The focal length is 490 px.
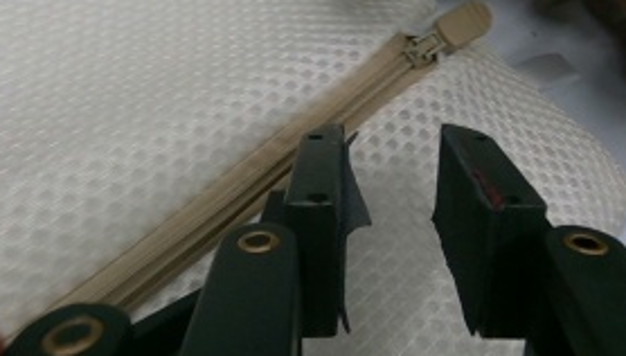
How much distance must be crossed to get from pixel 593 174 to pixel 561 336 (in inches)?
3.38

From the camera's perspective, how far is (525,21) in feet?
0.569

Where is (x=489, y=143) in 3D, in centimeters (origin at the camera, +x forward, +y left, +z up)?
(8.8, -3.3, 0.6)

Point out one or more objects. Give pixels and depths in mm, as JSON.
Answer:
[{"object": "zipper", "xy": [239, 185], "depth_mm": 101}]

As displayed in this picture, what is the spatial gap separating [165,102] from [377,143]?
4.7 centimetres

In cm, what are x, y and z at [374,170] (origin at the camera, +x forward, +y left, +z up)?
(10.7, -1.4, 0.2)

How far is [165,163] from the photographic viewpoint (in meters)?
0.098

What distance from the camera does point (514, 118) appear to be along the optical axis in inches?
5.27

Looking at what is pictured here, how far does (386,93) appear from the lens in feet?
0.397

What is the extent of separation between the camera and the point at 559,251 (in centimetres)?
6.5

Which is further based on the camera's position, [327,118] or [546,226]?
[327,118]

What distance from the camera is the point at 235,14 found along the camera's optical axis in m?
0.130

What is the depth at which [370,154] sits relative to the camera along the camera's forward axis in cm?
10.9

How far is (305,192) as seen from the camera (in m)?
0.076

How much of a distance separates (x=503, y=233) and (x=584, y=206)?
71mm

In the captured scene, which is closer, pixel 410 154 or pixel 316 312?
pixel 316 312

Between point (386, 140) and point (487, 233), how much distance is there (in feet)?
0.145
